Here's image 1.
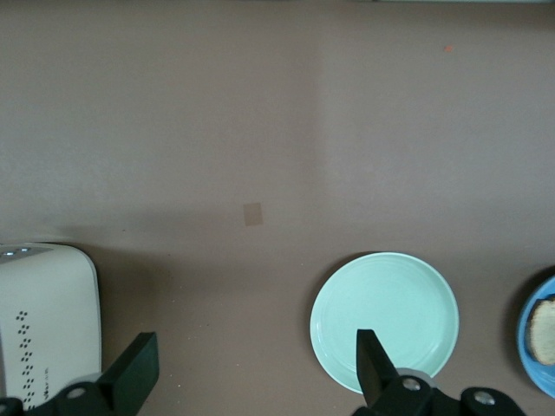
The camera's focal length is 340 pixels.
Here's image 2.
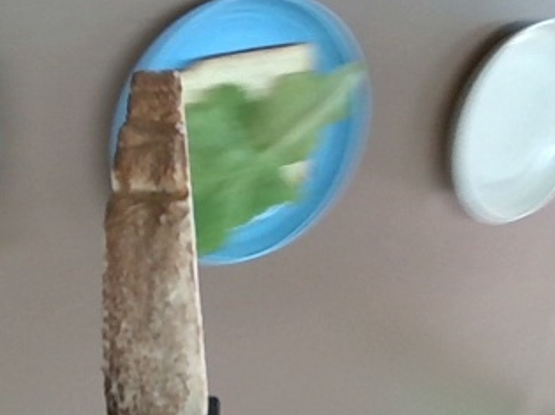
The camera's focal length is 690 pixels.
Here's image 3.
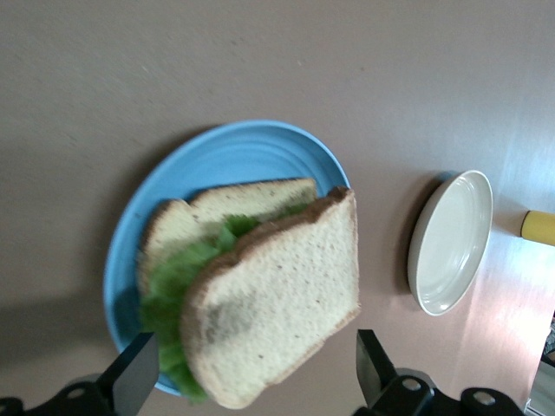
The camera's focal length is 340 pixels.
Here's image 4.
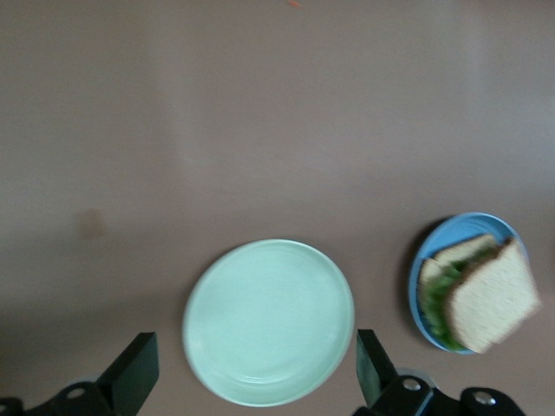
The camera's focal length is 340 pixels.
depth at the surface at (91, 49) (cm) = 35
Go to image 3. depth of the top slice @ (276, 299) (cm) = 22
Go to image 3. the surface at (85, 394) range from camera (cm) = 10
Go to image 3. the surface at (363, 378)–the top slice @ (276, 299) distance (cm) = 9
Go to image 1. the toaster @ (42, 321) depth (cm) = 34
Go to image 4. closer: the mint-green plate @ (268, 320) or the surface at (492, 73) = mint-green plate @ (268, 320)
